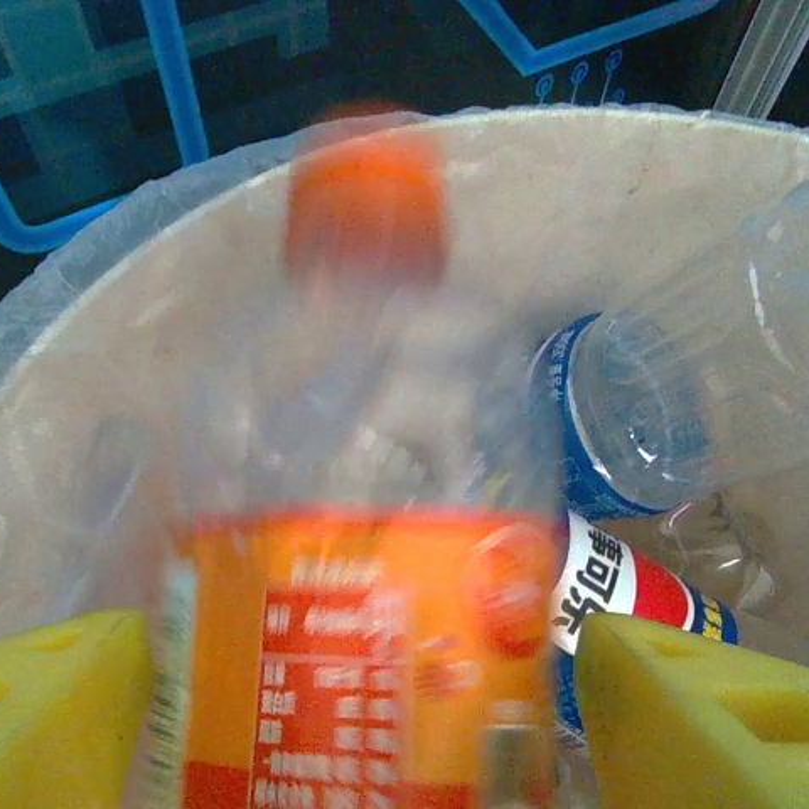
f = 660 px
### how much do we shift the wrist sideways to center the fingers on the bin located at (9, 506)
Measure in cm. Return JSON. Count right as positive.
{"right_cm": -6.6}

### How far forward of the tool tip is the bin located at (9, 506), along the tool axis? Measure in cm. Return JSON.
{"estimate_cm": 3.1}

